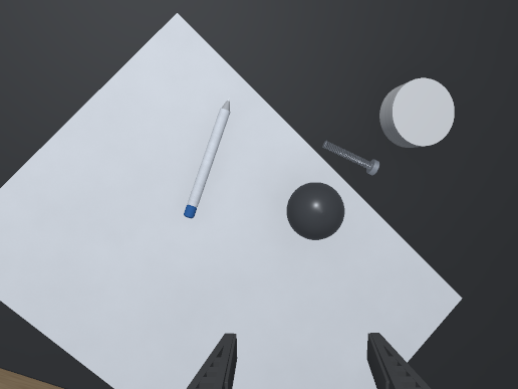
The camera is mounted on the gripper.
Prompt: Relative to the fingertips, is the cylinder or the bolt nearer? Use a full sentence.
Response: In the comparison of the cylinder and the bolt, the gripper's nearest is the bolt.

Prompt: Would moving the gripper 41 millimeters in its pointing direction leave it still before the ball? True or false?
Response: true

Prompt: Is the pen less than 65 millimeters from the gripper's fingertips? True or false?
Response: false

